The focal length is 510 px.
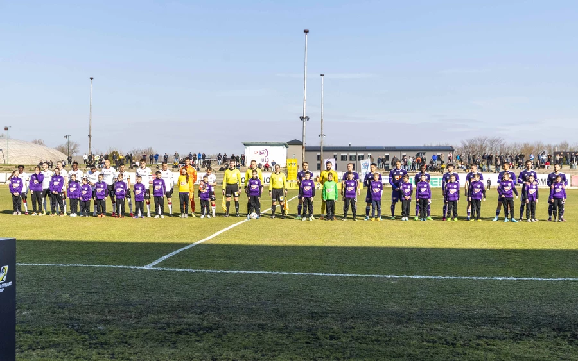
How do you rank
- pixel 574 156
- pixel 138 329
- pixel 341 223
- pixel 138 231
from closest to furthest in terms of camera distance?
pixel 138 329 → pixel 138 231 → pixel 341 223 → pixel 574 156

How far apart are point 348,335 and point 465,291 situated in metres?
2.68

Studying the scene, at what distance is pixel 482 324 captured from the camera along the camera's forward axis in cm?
534

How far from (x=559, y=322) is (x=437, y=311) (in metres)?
1.25

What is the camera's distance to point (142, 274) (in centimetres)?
788

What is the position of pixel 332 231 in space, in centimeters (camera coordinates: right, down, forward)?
(123, 141, 1412)

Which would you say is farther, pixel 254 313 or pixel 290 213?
pixel 290 213

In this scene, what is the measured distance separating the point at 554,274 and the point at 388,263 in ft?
8.60

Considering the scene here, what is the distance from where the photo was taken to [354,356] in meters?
4.40

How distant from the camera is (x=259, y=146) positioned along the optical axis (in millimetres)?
55625

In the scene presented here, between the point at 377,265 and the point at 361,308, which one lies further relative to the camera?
the point at 377,265

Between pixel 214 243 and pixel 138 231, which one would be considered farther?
pixel 138 231

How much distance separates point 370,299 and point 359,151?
72.4 m

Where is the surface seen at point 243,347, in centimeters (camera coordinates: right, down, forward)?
(-41, 151, 457)

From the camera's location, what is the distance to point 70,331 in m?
5.02

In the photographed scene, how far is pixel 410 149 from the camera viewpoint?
76312 mm

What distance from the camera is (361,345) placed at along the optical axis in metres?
4.67

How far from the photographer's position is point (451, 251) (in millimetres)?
10617

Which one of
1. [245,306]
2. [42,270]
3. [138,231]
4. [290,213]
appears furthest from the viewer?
[290,213]

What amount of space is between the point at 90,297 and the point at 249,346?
2744 millimetres

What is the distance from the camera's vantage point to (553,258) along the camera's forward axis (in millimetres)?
9656

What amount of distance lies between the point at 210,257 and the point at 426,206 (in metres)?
10.1

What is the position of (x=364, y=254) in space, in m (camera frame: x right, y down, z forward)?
(1.49, 1.47, 10.00)
